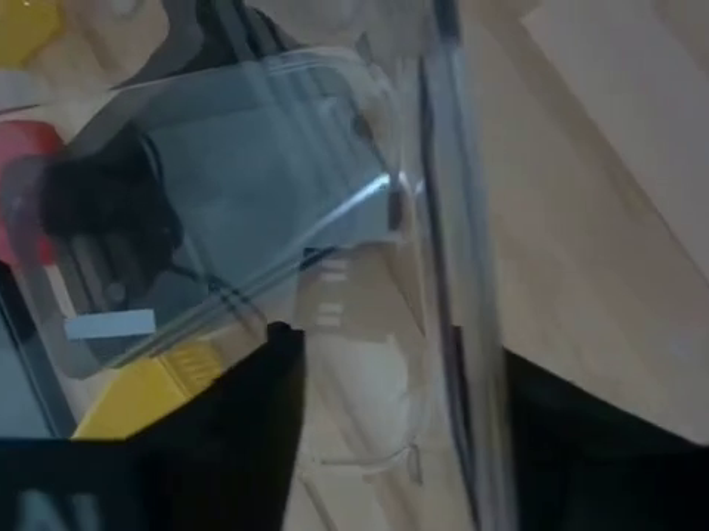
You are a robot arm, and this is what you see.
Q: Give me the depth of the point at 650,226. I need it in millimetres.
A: Somewhere near 235 millimetres.
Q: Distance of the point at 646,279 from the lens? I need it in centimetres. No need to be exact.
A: Looks like 24 centimetres.
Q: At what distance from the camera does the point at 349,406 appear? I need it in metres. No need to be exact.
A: Maybe 0.31 metres.
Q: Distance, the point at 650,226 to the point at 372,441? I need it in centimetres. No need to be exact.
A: Looks like 20 centimetres.
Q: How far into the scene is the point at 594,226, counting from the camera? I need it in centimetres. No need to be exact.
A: 25 centimetres, roughly.
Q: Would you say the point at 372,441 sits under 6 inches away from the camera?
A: No.
